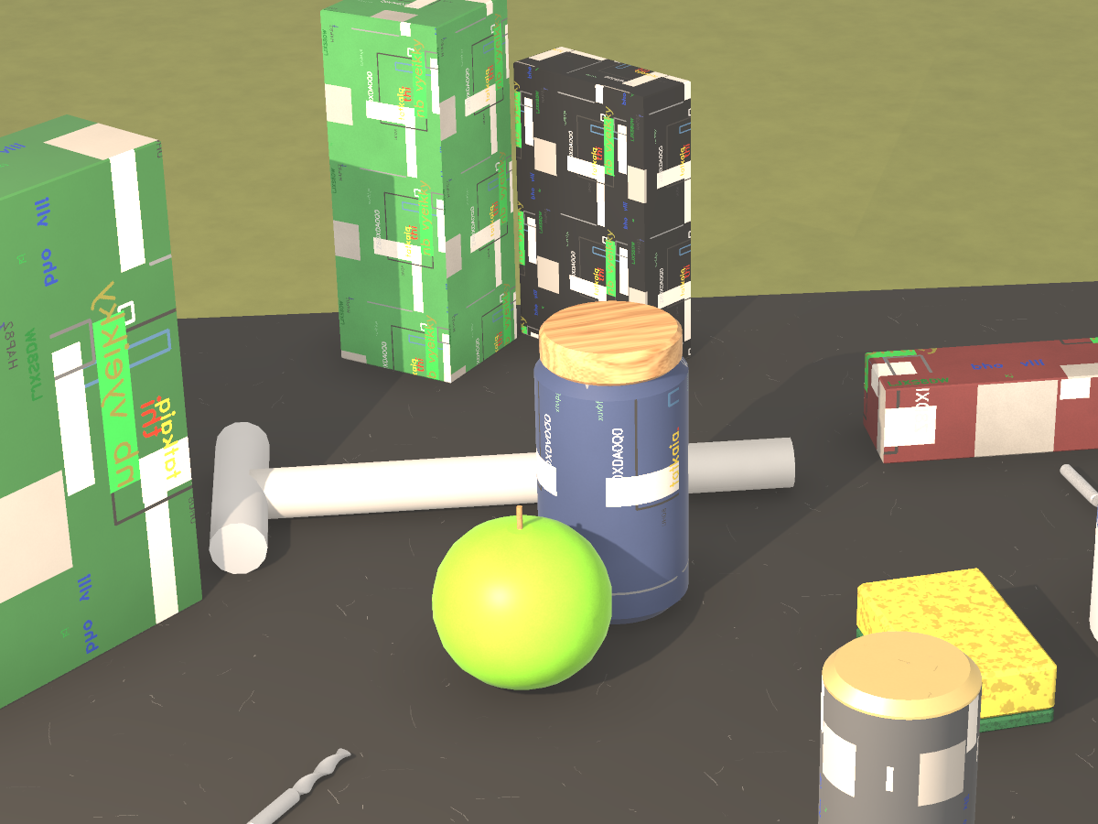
The jar near <618, 446> vs the box near <602, 186>: is the first one farther from the camera? (Y/N) N.
Give an estimate of the distance between the surface at <156, 312> and the hammer near <421, 485>. Give it in metres. Roughly is fine. Just the number. 0.19
Which one is closer to the lens, the hammer near <421, 485> or the surface at <698, 173>, in this image? hammer near <421, 485>
What's the range from the camera to the surface at <855, 608> in metres? Roughly is fine. Just the number. 1.18
Who is nearer to the camera, the surface at <156, 312> or the surface at <843, 677>? surface at <843, 677>
Compute the depth of the surface at <38, 607> in camera coordinates. Give it in metres. Roughly is fine. Just the number. 1.12
